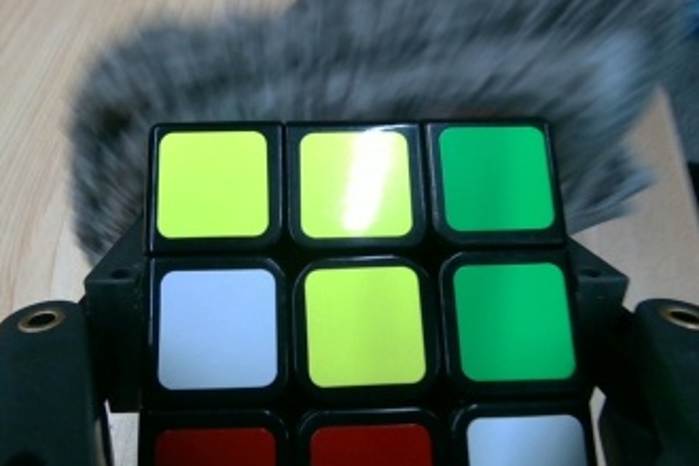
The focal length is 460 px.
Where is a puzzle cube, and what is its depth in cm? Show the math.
Pixel: (361, 306)
Edges: (149, 307), (570, 307)
Apparent span = 570 - 149 = 421 px
Actual span ≈ 6.8 cm
Distance = focal length * actual span / apparent span = 460 * 6.8 / 421 = 7.4 cm
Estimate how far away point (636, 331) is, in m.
0.068
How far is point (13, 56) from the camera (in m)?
0.260
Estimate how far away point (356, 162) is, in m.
0.080
